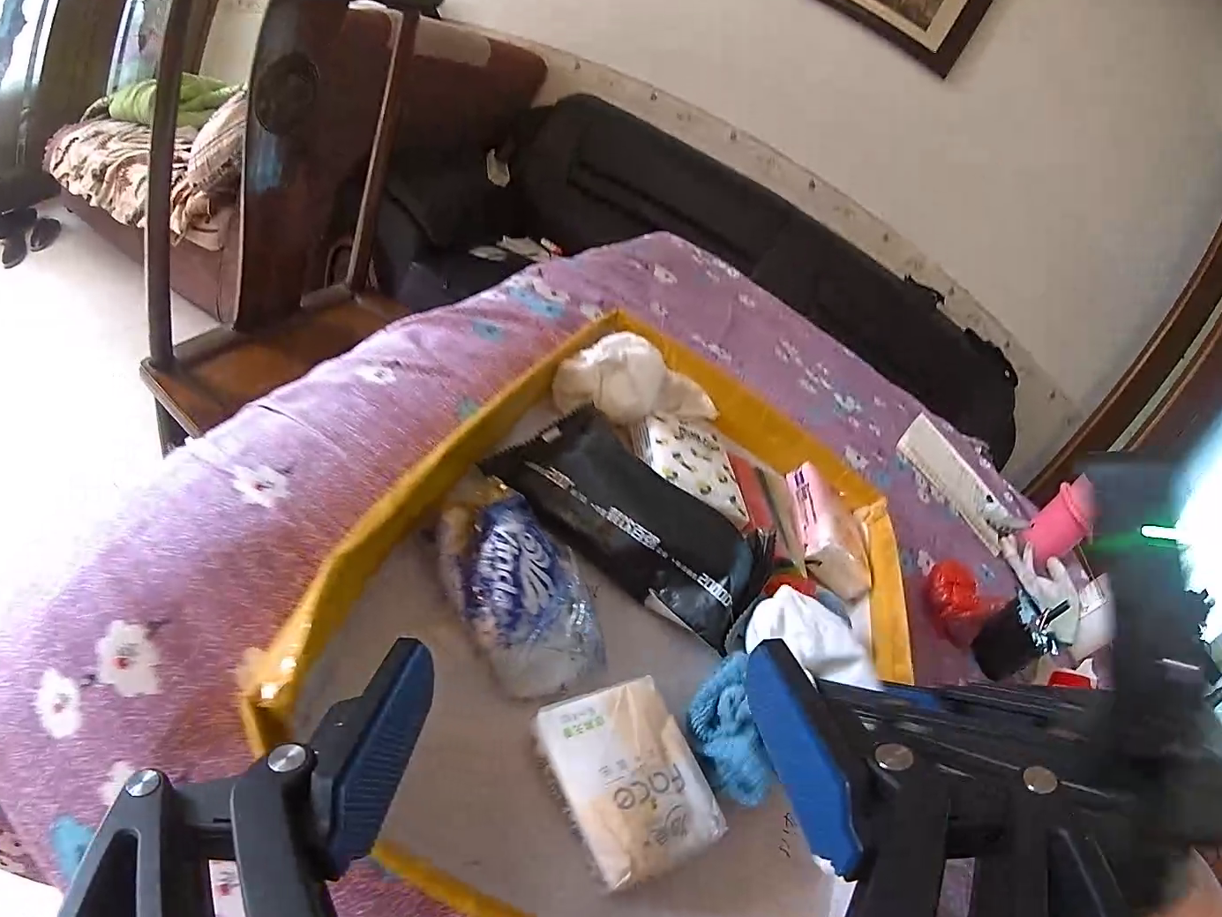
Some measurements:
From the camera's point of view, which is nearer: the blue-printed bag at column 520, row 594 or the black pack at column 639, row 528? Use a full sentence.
Looking at the blue-printed bag at column 520, row 594 and the black pack at column 639, row 528, the camera sits closer to the blue-printed bag.

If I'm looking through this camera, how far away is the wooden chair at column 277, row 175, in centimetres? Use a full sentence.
In camera coordinates, the wooden chair at column 277, row 175 has a depth of 50.7 centimetres.

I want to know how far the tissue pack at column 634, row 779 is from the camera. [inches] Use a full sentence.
From the viewpoint of this photo, the tissue pack at column 634, row 779 is 6.1 inches away.

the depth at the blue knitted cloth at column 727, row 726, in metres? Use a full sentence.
The camera sees the blue knitted cloth at column 727, row 726 at a depth of 0.168 metres.

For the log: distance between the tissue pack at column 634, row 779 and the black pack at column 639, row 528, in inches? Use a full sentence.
The segment joining the tissue pack at column 634, row 779 and the black pack at column 639, row 528 has a length of 4.1 inches.

